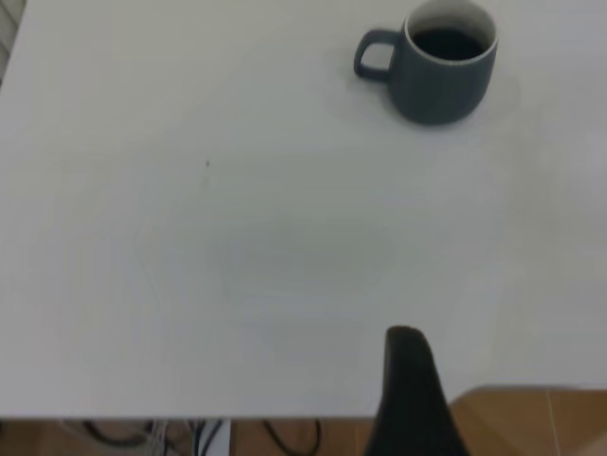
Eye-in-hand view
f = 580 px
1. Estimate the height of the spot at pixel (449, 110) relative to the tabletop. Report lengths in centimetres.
Approx. 2.4 cm.
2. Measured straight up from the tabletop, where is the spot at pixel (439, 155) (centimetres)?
Approx. 0.0 cm.
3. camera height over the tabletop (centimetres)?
Approx. 46.4 cm.
